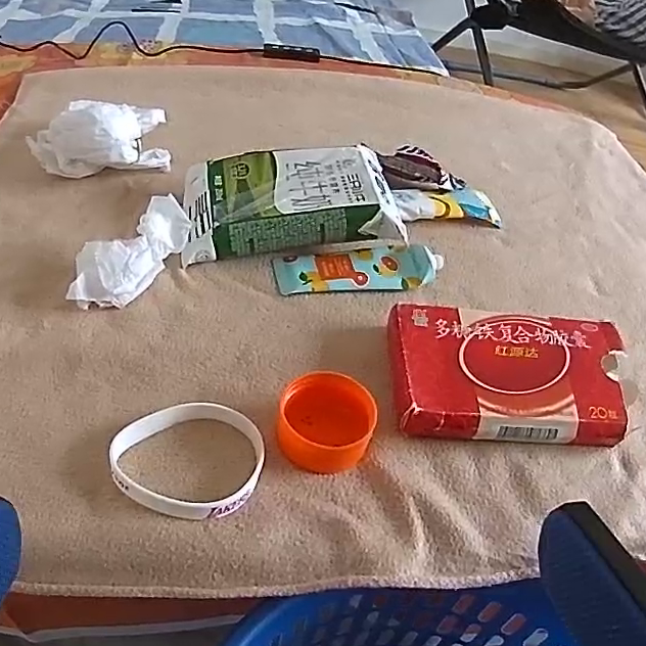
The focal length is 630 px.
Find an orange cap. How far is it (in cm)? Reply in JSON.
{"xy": [325, 418], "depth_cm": 31.1}
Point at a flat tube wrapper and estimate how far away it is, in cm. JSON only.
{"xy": [354, 270], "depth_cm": 39.0}
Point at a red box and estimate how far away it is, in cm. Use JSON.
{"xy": [507, 372], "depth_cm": 32.1}
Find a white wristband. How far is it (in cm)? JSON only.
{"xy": [187, 459], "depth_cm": 29.0}
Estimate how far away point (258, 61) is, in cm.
69.1
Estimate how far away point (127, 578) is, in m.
0.248
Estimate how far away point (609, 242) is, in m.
0.479
